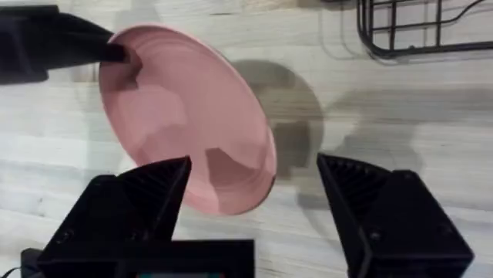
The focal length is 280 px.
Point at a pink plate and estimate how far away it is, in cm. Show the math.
Location: (183, 110)
Edges: (122, 64), (271, 184)
Span in pixels = √((271 - 122)² + (184 - 64)²) = 191 px
Actual span ≈ 15.4 cm
Depth = focal length · actual span / span in pixels = 280 · 15.4 / 191 = 22.6 cm
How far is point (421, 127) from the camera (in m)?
0.314
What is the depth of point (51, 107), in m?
0.475
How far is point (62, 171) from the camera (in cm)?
47.6
